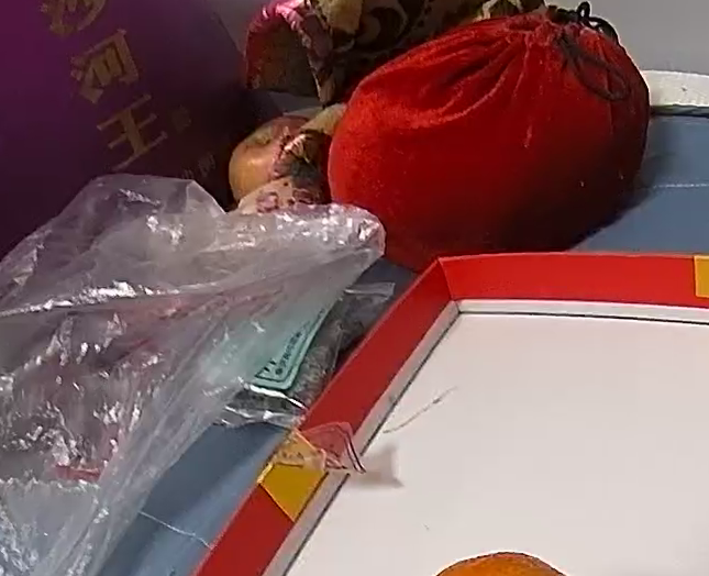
Q1. Order the point at (206, 17) and the point at (630, 554) by distance to the camera: which is closest?
a) the point at (630, 554)
b) the point at (206, 17)
A1. a) the point at (630, 554)

Q2. I need to know which of the point at (11, 181) and the point at (658, 231) is farther from the camera.
a) the point at (11, 181)
b) the point at (658, 231)
A2. a) the point at (11, 181)

Q3. quick q: the point at (88, 74) farther from cam than the point at (46, 341)?
a) Yes
b) No
A3. a) Yes

Q4. Depth to the point at (652, 416), please.
a) 21.1 centimeters
b) 11.7 centimeters
A4. a) 21.1 centimeters

Q5. Please compute the straight-line distance between the point at (658, 231) and the point at (11, 181).
a) 37.9 centimeters
b) 70.0 centimeters
A5. a) 37.9 centimeters

